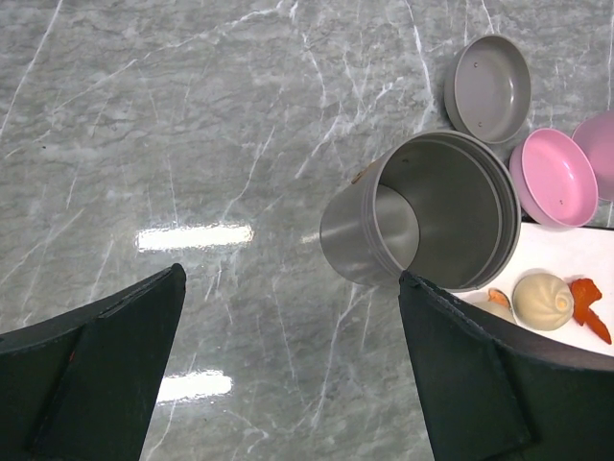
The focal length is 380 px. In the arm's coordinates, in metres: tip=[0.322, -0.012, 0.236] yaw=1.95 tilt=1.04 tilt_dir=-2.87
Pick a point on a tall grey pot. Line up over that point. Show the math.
Tall grey pot: pixel (422, 216)
Spot straight below the gripper: (261, 283)
Error right in the image: about 0.158 m
Error up in the image: about 0.068 m
Image right, in the arm's axes = (cos(yaw), sin(yaw)) = (cos(1.95), sin(1.95)) = (-0.370, 0.929)
Image up, in the arm's axes = (-sin(yaw), cos(yaw)) = (-0.929, -0.370)
Move = error right * image right + error up * image up = 0.158 * (-0.370, 0.929) + 0.068 * (-0.929, -0.370) = (-0.122, 0.122) m
Target = tip + move = (0.322, -0.012) + (-0.122, 0.122) = (0.200, 0.110) m
Distance to move = sqrt((-0.122)^2 + 0.122^2) = 0.173 m
Lined up before the move (within 0.02 m)? 0.173 >= 0.02, so no
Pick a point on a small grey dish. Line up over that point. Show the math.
Small grey dish: pixel (489, 86)
Spot straight below the gripper: (261, 283)
Error right in the image: about 0.252 m
Error up in the image: about 0.224 m
Image right, in the arm's axes = (cos(yaw), sin(yaw)) = (cos(1.95), sin(1.95)) = (-0.370, 0.929)
Image up, in the arm's axes = (-sin(yaw), cos(yaw)) = (-0.929, -0.370)
Move = error right * image right + error up * image up = 0.252 * (-0.370, 0.929) + 0.224 * (-0.929, -0.370) = (-0.301, 0.151) m
Target = tip + move = (0.322, -0.012) + (-0.301, 0.151) = (0.021, 0.139) m
Distance to move = sqrt((-0.301)^2 + 0.151^2) = 0.337 m
Lined up before the move (within 0.02 m)? 0.337 >= 0.02, so no
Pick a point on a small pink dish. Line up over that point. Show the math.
Small pink dish: pixel (554, 180)
Spot straight below the gripper: (261, 283)
Error right in the image: about 0.330 m
Error up in the image: about 0.120 m
Image right, in the arm's axes = (cos(yaw), sin(yaw)) = (cos(1.95), sin(1.95)) = (-0.370, 0.929)
Image up, in the arm's axes = (-sin(yaw), cos(yaw)) = (-0.929, -0.370)
Move = error right * image right + error up * image up = 0.330 * (-0.370, 0.929) + 0.120 * (-0.929, -0.370) = (-0.234, 0.262) m
Target = tip + move = (0.322, -0.012) + (-0.234, 0.262) = (0.088, 0.250) m
Distance to move = sqrt((-0.234)^2 + 0.262^2) = 0.351 m
Lined up before the move (within 0.02 m)? 0.351 >= 0.02, so no
